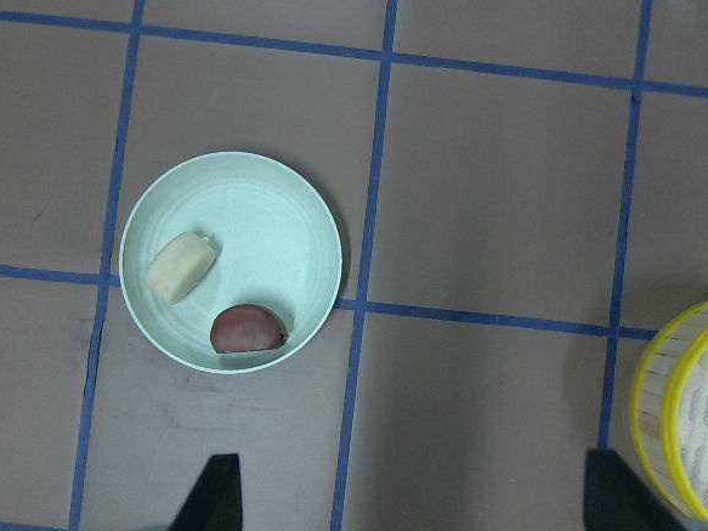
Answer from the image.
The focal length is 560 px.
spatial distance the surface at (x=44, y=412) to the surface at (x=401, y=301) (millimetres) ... 351
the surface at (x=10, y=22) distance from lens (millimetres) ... 546
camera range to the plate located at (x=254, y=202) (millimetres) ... 536
